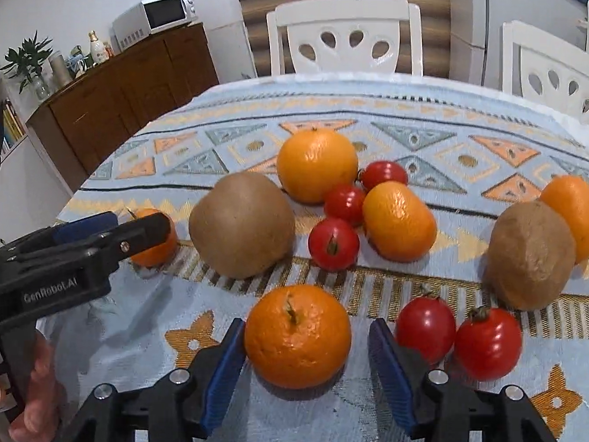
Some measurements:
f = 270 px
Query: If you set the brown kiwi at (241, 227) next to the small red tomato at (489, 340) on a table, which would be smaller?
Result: the small red tomato
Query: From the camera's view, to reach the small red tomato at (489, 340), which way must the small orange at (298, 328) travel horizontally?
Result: right
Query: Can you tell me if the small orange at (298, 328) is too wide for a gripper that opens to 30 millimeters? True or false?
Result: true
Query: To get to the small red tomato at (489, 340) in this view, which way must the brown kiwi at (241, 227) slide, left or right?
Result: right
